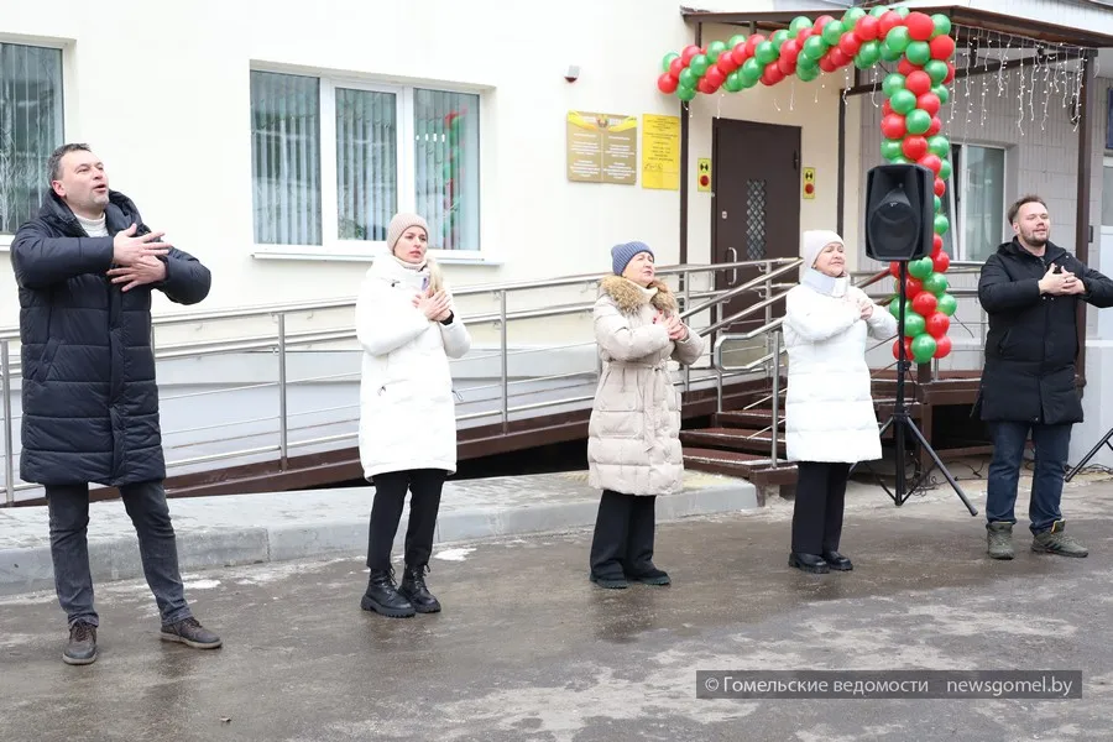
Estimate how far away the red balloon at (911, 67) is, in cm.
886.7
